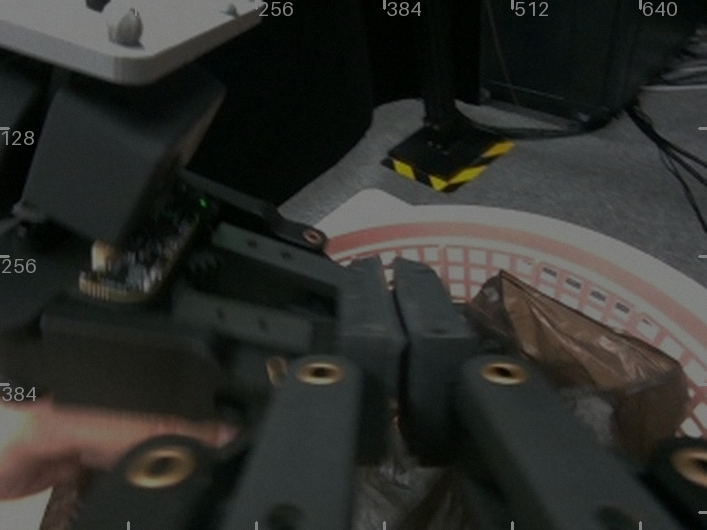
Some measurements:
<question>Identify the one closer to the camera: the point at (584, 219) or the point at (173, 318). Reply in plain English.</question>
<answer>The point at (173, 318) is the nearer one.</answer>
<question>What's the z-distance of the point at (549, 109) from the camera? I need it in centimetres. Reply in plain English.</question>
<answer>Around 172.0 cm.</answer>
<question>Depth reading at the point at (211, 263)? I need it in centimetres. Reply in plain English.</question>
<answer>It's about 10.4 cm away.</answer>
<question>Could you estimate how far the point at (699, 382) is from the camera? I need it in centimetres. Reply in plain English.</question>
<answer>That's 18.4 cm.</answer>
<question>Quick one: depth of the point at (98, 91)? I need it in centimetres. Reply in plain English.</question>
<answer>The depth is 6.6 cm.</answer>
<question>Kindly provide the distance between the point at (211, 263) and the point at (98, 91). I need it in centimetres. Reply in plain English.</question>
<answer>They're about 4.5 cm apart.</answer>
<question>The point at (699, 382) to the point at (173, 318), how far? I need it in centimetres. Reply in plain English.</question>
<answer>approx 19.4 cm</answer>
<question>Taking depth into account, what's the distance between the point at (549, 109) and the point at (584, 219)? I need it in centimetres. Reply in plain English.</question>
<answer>About 52.5 cm, straight-line.</answer>
